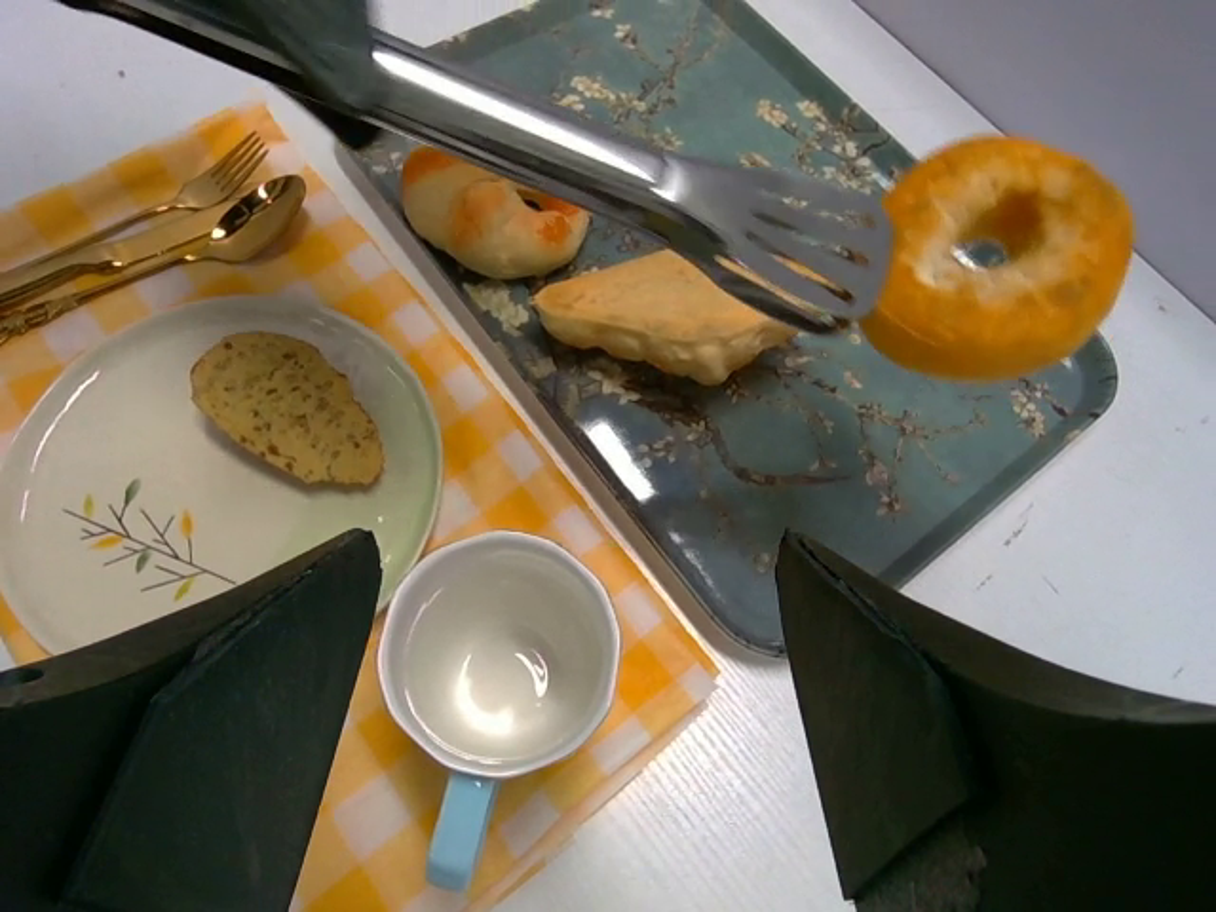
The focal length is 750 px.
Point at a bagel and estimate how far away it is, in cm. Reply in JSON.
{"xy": [466, 209], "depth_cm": 40.6}
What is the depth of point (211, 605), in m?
0.099
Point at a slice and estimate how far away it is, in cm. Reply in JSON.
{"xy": [263, 388], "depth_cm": 36.3}
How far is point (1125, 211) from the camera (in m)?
0.255
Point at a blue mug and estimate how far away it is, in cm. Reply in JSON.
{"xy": [500, 645], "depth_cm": 34.3}
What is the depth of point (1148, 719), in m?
0.058
